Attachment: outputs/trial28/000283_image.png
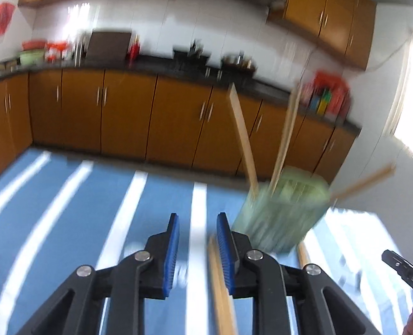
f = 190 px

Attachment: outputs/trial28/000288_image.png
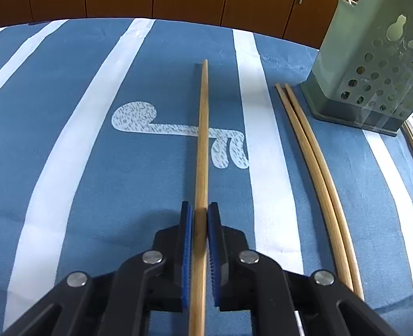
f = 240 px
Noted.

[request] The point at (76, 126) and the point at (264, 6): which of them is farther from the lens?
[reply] Comparing the point at (264, 6) and the point at (76, 126), the more distant object is the point at (264, 6).
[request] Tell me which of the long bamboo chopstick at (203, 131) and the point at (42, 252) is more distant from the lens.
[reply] When the long bamboo chopstick at (203, 131) and the point at (42, 252) are compared by camera distance, the farther is the long bamboo chopstick at (203, 131).
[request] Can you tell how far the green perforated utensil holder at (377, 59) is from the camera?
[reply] The estimated depth of the green perforated utensil holder at (377, 59) from the camera is 142 mm.
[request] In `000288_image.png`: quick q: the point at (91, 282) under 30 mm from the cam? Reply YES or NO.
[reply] NO
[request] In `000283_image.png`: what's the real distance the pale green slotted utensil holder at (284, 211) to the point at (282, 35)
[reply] The real-world distance between the pale green slotted utensil holder at (284, 211) and the point at (282, 35) is approximately 1924 mm.
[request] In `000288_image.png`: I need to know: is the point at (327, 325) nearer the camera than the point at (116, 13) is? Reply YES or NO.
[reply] YES
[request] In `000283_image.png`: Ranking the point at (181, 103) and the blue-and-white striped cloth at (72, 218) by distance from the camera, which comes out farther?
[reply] Between the point at (181, 103) and the blue-and-white striped cloth at (72, 218), the more distant from the lens is the point at (181, 103).
